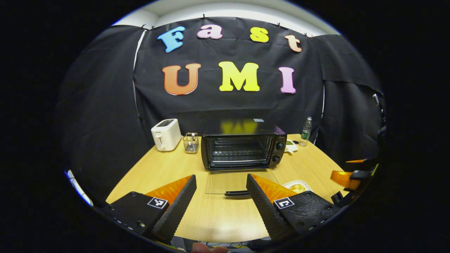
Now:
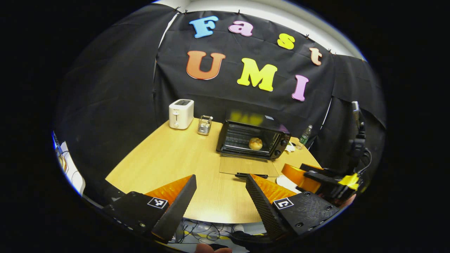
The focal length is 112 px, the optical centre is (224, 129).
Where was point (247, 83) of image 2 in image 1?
[230, 87]
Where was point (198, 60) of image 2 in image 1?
[174, 75]
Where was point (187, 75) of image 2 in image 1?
[167, 93]
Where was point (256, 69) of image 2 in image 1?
[236, 71]
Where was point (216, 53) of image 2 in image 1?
[190, 64]
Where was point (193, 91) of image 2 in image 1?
[177, 109]
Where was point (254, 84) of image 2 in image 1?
[238, 88]
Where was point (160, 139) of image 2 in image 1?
[149, 163]
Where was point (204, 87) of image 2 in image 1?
[186, 102]
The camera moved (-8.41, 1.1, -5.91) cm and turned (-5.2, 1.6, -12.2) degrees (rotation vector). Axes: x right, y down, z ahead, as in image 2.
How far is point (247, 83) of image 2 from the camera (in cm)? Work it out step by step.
In image 1: (230, 87)
Lens distortion: too large to triangulate
Estimated depth: about 81.5 cm
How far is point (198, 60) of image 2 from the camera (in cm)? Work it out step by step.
In image 1: (174, 75)
Lens distortion: too large to triangulate
Estimated depth: about 70.4 cm
